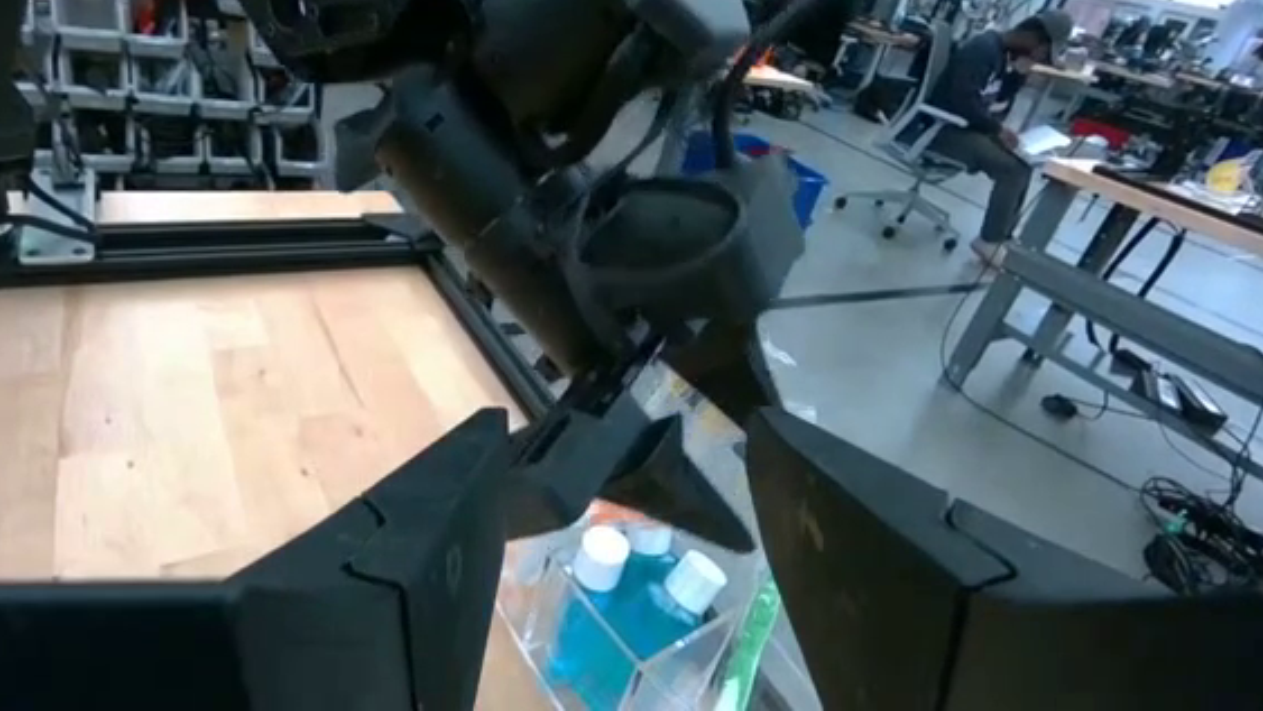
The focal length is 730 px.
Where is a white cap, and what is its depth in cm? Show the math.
Pixel: (602, 557)
Endpoints: (590, 590), (611, 529)
Size in the image = sqrt((611 - 590)^2 + (590 - 529)^2) = 65 px
Real size ≈ 2.9 cm
Distance from the camera = focal length * real size / size in the image = 730 * 2.9 / 65 = 32.6 cm
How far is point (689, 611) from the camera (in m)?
0.334
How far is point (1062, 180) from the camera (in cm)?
216.3
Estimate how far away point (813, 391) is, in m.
2.340
